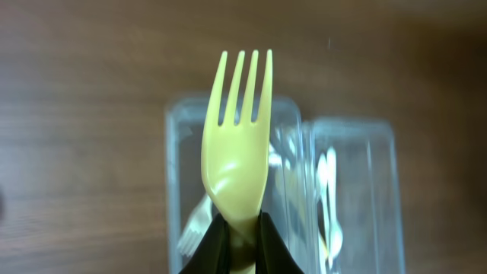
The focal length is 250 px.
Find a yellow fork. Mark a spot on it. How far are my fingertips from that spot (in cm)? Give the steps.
Where the fingertips would meet: pixel (241, 225), depth: about 9.5 cm
Yellow fork: pixel (236, 143), depth: about 8.6 cm
Forward = object depth - fingertip depth = 8.6 - 9.5 = -0.9 cm
Right of the fingertips: about -0.2 cm
Down from the fingertips: about -3.2 cm
Straight-line distance = sqrt(forward^2 + right^2 + down^2) = sqrt((-0.9)^2 + (-0.2)^2 + (-3.2)^2) = 3.3 cm
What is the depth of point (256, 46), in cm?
35.9
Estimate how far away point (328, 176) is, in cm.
38.2
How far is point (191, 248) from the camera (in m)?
0.29
